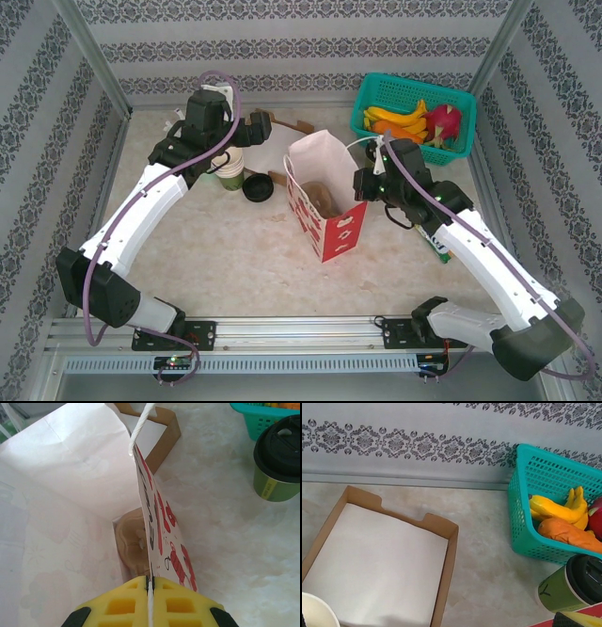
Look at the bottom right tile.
What forward advance puts the fingertips level with the flat cardboard tray at pixel (379, 566) (centimetres)?

27.6cm

how far sideways is the flat cardboard tray at pixel (379, 566) from the tool tip
[centimetres]

7.9cm left

Does reaching the takeout coffee at pixel (578, 583) mean moving the hand left or right?

Right

Estimate how much forward motion is left before the fingertips draw even with the takeout coffee at pixel (578, 583). [centimetres]

24.0cm

